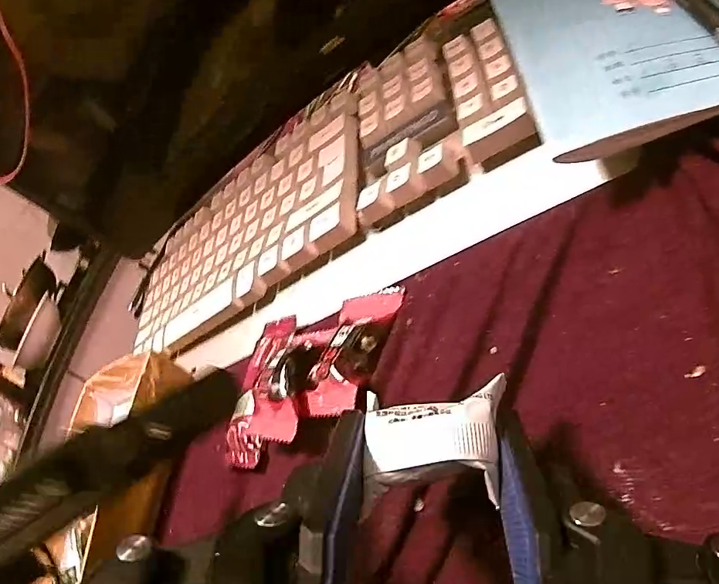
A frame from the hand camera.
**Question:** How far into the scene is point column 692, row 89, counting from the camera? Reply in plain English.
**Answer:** Its depth is about 11.8 cm.

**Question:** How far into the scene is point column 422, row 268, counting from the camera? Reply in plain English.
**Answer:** Its depth is about 20.9 cm.

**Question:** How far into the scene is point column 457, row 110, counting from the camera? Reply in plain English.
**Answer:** Its depth is about 20.9 cm.

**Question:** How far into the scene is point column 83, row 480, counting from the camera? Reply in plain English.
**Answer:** Its depth is about 9.5 cm.

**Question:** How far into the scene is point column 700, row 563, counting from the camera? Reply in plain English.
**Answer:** Its depth is about 5.4 cm.

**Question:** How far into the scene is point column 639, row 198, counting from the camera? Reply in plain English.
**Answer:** Its depth is about 14.1 cm.

